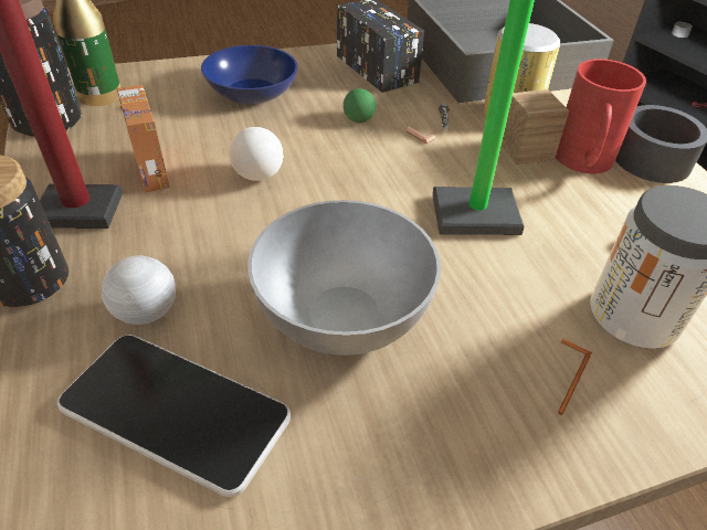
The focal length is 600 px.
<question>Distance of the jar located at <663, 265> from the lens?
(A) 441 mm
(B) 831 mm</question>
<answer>(A) 441 mm</answer>
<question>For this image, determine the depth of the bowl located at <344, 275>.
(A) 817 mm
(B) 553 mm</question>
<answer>(B) 553 mm</answer>
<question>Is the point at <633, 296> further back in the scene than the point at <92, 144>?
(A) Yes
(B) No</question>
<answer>(B) No</answer>
